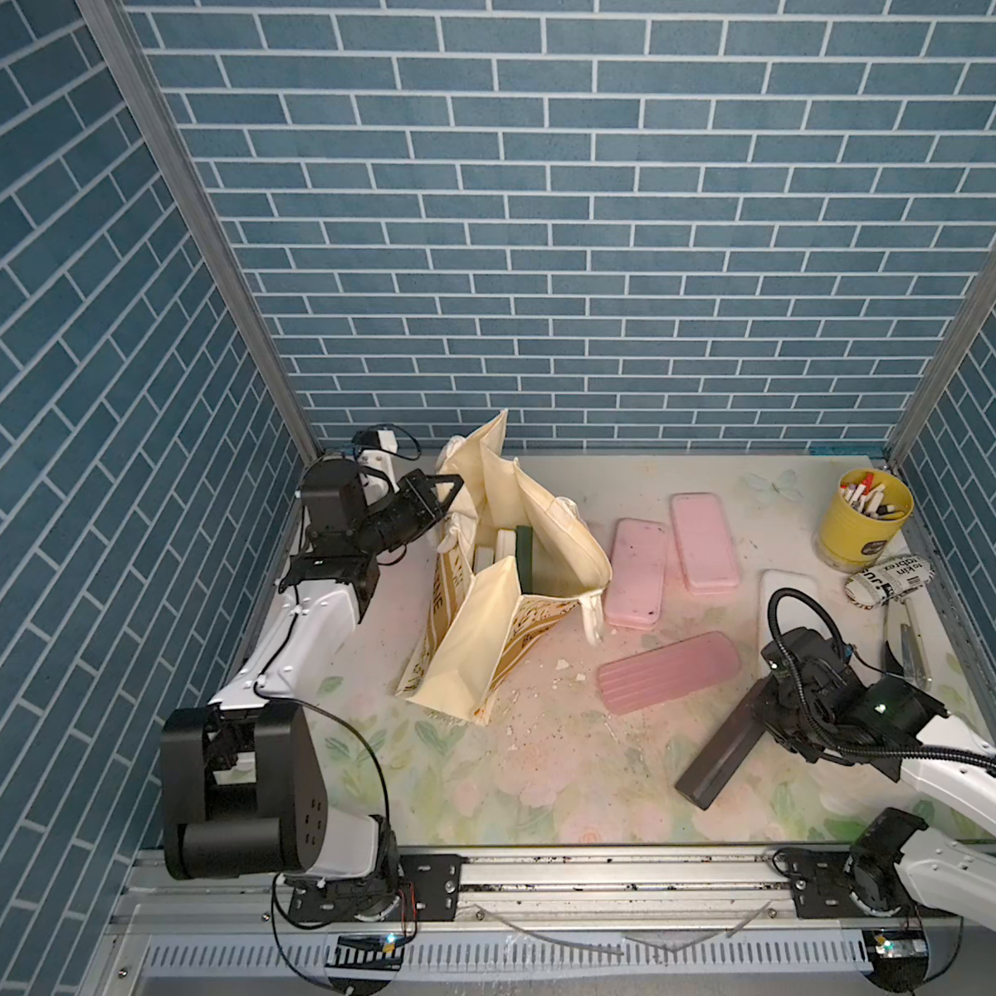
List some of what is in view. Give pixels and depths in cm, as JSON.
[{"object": "yellow pen cup", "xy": [867, 508], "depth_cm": 101.5}]
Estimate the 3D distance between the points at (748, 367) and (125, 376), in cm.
94.0
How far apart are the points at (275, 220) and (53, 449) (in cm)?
45.6
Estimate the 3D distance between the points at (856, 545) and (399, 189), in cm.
87.9
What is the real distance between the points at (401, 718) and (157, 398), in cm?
54.8
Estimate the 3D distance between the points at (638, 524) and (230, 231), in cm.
79.5
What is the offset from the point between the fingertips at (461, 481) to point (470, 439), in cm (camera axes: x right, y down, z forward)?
1.1, -5.8, 0.1
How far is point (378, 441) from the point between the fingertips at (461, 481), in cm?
12.2
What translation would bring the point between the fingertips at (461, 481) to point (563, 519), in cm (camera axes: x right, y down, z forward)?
14.1, 5.1, -2.7
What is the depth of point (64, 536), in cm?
66.4
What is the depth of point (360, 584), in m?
0.64
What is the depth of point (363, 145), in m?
0.83
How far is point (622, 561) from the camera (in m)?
1.04
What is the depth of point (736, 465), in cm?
123.8
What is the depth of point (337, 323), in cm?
104.1
